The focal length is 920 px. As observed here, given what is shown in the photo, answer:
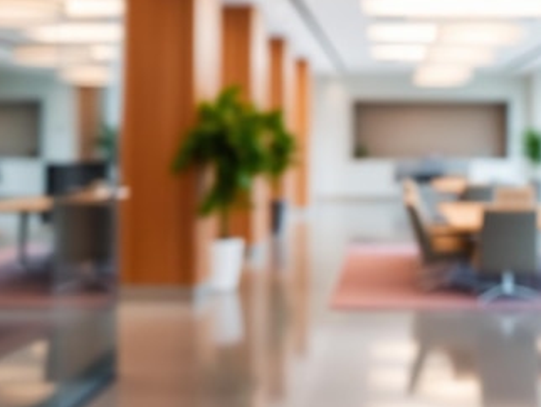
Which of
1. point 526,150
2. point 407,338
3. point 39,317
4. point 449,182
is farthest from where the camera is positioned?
point 526,150

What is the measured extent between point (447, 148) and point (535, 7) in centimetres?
1303

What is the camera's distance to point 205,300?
8.97 meters

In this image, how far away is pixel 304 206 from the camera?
69.2 ft

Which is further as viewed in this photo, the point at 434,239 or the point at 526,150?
the point at 526,150

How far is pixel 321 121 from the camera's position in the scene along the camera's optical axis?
2441 centimetres

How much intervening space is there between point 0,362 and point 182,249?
14.2 ft

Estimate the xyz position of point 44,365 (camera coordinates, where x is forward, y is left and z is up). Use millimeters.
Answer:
(5085, 1183, -850)

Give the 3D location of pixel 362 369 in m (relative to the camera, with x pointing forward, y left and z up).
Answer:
(6.12, -0.61, -1.09)

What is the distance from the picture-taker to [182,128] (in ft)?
29.1

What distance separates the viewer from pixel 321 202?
23137mm

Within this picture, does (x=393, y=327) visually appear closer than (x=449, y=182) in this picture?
Yes

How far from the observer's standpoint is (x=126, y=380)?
6.00 metres

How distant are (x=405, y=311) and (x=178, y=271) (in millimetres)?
2179

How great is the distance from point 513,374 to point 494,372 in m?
0.12

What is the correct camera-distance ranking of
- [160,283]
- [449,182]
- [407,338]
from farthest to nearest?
[449,182], [160,283], [407,338]

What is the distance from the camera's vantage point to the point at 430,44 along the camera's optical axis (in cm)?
1449

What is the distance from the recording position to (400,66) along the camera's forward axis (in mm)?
21347

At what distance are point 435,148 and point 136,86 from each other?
16349 mm

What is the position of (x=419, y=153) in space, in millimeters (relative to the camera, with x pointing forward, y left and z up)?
(24423, -3982, 1321)

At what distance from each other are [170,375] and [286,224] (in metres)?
10.7

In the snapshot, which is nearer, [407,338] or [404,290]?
[407,338]

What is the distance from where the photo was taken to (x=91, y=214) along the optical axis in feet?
19.6
